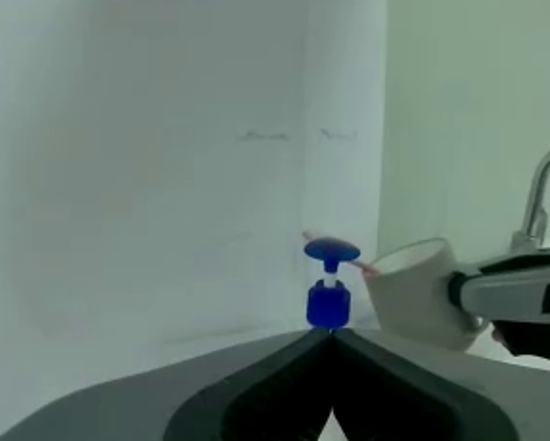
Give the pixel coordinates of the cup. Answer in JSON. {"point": [409, 290]}
